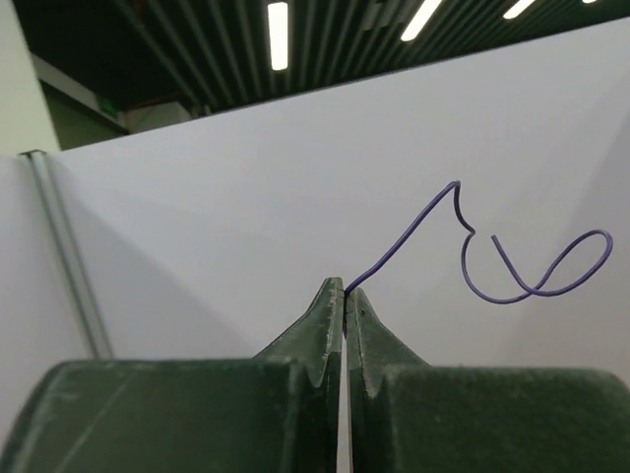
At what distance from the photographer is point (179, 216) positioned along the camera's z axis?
713 millimetres

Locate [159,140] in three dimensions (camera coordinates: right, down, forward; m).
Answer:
(-0.246, -0.153, 0.700)

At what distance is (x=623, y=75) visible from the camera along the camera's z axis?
72.5cm

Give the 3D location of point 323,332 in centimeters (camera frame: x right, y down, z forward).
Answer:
(0.2, 2.2, 9.9)

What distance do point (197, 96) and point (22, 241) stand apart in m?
2.119

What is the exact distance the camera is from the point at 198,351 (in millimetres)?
734

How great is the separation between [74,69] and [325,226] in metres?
2.519

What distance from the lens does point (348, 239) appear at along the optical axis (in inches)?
28.74

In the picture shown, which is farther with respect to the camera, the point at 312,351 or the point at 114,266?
the point at 114,266

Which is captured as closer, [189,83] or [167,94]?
[189,83]

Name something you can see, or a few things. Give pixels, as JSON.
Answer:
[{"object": "purple wire", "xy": [404, 236]}]

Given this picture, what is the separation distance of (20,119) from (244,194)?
563 mm

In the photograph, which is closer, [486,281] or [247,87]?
[486,281]

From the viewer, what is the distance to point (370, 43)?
231.6cm

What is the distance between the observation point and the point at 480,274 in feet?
2.451

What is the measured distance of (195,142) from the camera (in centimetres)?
70.4

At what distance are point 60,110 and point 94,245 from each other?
86.30 inches

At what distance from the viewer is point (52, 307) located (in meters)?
0.664
